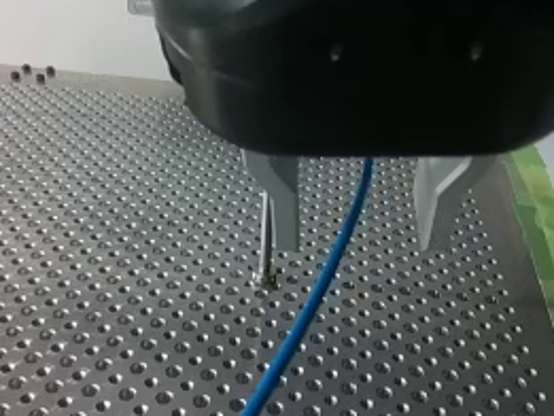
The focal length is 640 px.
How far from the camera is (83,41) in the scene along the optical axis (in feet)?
4.100

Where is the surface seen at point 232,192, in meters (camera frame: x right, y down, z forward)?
(-0.039, -0.014, 0.565)

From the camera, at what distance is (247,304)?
0.426 m

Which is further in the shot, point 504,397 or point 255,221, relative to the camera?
point 255,221

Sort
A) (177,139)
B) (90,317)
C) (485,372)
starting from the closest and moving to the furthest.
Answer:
(485,372) < (90,317) < (177,139)

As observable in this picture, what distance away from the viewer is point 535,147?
700mm

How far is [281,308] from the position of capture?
1.395ft

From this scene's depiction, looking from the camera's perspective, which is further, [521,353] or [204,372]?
[521,353]

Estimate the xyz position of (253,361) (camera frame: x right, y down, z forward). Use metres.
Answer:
(-0.014, 0.090, 0.379)

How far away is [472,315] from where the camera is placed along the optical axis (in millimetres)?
430

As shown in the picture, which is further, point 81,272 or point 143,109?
point 143,109

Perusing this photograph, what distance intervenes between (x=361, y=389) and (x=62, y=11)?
1.079m

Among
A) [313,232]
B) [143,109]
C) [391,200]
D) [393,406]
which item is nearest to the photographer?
[393,406]

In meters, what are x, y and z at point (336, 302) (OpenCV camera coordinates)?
(0.040, 0.064, 0.433)

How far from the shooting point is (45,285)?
0.434 meters

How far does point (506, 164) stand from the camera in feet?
2.128

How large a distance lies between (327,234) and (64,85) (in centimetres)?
41.9

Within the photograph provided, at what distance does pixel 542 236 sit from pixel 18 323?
0.400 m

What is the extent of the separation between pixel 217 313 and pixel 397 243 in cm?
16.5

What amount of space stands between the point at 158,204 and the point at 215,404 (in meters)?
0.228

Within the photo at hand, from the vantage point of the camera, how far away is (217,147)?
25.33 inches

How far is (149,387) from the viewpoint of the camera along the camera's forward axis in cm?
36.5

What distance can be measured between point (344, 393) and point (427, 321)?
9.2 centimetres
